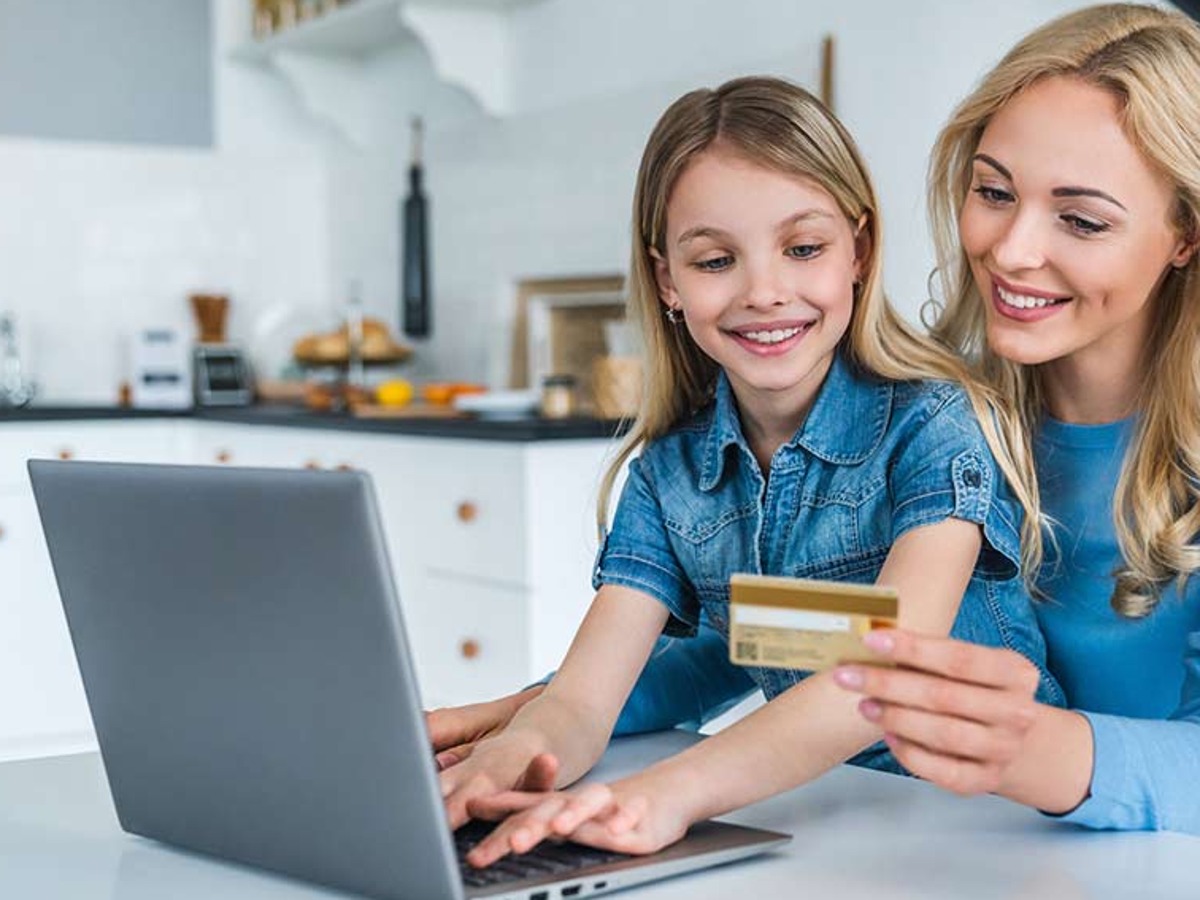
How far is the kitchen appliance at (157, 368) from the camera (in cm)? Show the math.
Endpoints: (161, 327), (161, 409)
Real size ≈ 19.6 cm
Apparent size = 409 - 327 = 82 px
Focal length ≈ 1780 px
Depth = focal length * real size / apparent size = 1780 * 19.6 / 82 = 425.5 cm
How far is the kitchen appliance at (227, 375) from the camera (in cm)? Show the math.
Endpoints: (223, 343), (223, 407)
Real size ≈ 15.6 cm
Apparent size = 407 - 343 = 64 px
Depth = focal length * real size / apparent size = 1780 * 15.6 / 64 = 433.9 cm
